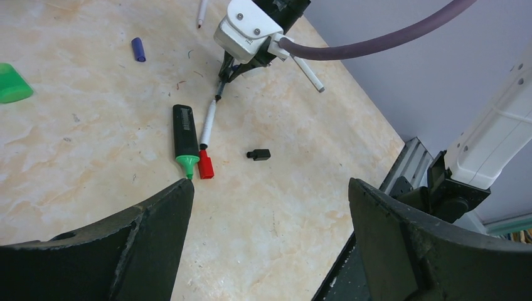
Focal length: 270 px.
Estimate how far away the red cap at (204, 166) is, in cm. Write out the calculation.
Physical span ≈ 3.6 cm
Edges: (202, 149), (207, 178)
Apparent span = √((207 − 202)² + (178 − 149)²) = 29 px
Distance = focal length × physical span ÷ apparent span = 270 × 3.6 ÷ 29 = 33.5 cm
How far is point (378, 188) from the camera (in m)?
0.517
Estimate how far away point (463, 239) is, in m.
0.069
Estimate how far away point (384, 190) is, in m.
0.527
